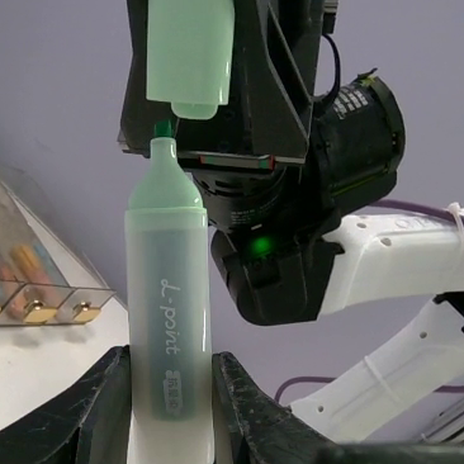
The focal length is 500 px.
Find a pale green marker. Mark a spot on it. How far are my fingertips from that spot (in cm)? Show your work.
Where the fingertips would meet: at (171, 358), depth: about 14.9 cm
Pale green marker: at (192, 24), depth: about 13.3 cm
Forward = object depth - fingertip depth = 13.3 - 14.9 = -1.6 cm
Right of the fingertips: about 0.6 cm
Down from the fingertips: about -9.2 cm
Straight-line distance = sqrt(forward^2 + right^2 + down^2) = sqrt((-1.6)^2 + 0.6^2 + (-9.2)^2) = 9.4 cm
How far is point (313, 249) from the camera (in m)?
0.317
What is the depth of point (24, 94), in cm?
76.6
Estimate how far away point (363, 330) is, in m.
0.777
